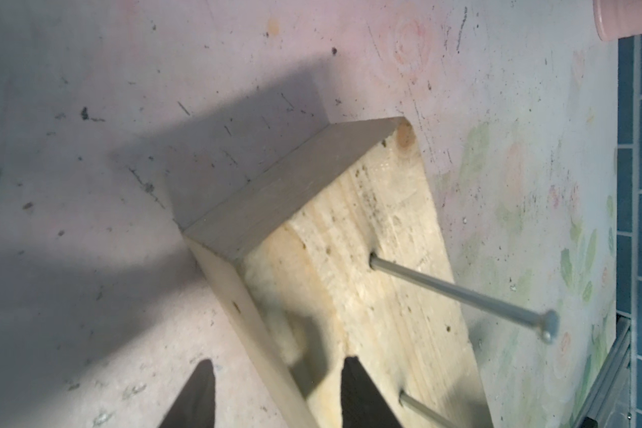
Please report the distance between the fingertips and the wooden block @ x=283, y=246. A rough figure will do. That's about 0.03 metres.
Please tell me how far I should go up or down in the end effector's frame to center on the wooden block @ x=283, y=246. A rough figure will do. Move 0.03 metres up.
